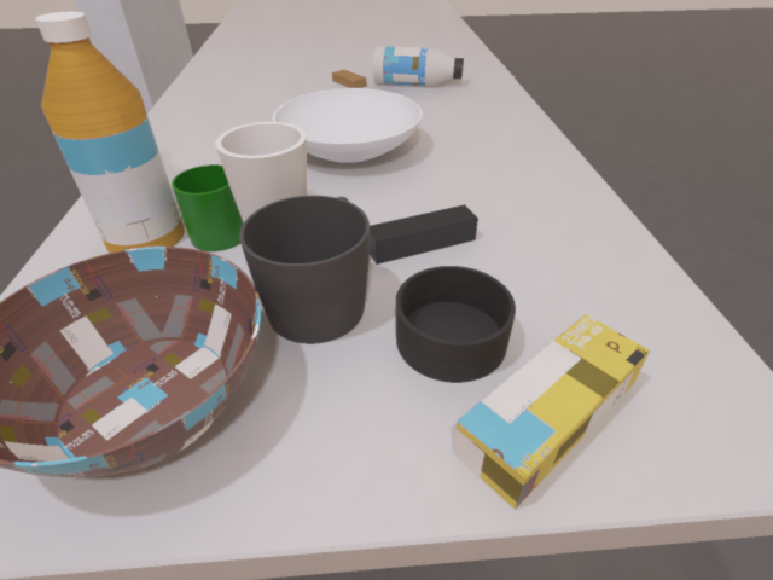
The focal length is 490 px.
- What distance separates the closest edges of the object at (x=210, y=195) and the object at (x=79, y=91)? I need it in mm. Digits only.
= 7
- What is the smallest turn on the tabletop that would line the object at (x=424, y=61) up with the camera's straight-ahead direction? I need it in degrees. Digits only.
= 78
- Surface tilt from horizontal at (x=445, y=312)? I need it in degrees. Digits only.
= 0
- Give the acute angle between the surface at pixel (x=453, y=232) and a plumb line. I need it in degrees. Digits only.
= 0
